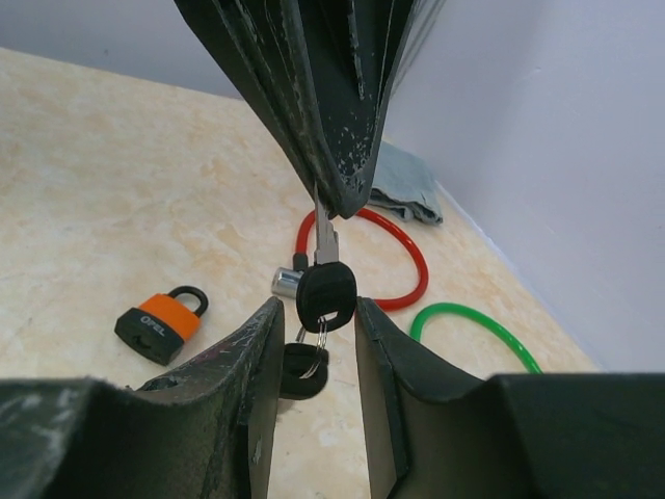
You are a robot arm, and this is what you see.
Input: the depth at pixel <58, 190>? Answer in cm. Tell me briefly.
Output: Close to 36.1 cm.
Input: the depth at pixel <221, 19>? Answer in cm. Tell me briefly.
Output: Close to 10.4 cm.
Input: the depth at pixel <122, 169>? Answer in cm. Tell me briefly.
Output: Close to 41.9 cm.
Input: the depth at pixel <473, 131>? Answer in cm. Tell me briefly.
Output: Close to 72.0 cm.
Input: the depth at pixel <264, 233>? Answer in cm. Tell me briefly.
Output: Close to 44.9 cm.
Input: the depth at pixel <178, 29>? Answer in cm. Tell me briefly.
Output: Close to 61.0 cm.
Input: Does pixel <380, 430> sit beyond the 3 cm mark from the camera?
Output: yes
Input: What distance is there between pixel <122, 169> and pixel <221, 19>? Answer in cm. Tell me briefly.
Output: Just about 36.8 cm.
